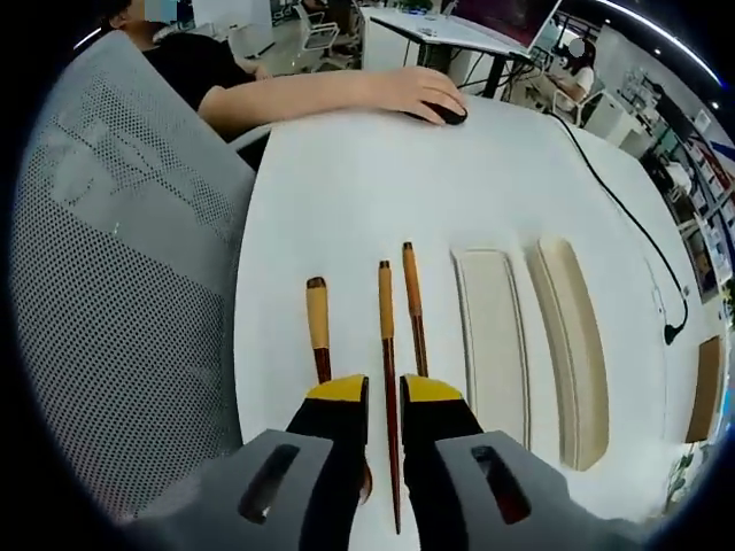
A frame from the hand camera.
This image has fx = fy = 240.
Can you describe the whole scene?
A gripper with yellow-marked tips reaches over a white table in an office, where slim wooden utensils lie beside a long, pale, open case. A person sits at the far side with a hand resting on the table, and a grey chair stands to the left. More desks and another seated person can be seen in the background.
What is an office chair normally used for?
Sitting at a desk
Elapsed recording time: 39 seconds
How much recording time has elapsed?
The elapsed recording time is 39 seconds.
In this picture, how far from the camera is the case tray at pixel x=492, y=344? [cm]
Estimated at 17.1 cm.
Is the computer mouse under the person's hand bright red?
No, the mouse under the person's hand is black.
In three-dimensional space, how far apart are the spoon at pixel x=318, y=342 and the case tray at pixel x=492, y=344? [cm]
Straight line: 13.3 cm.
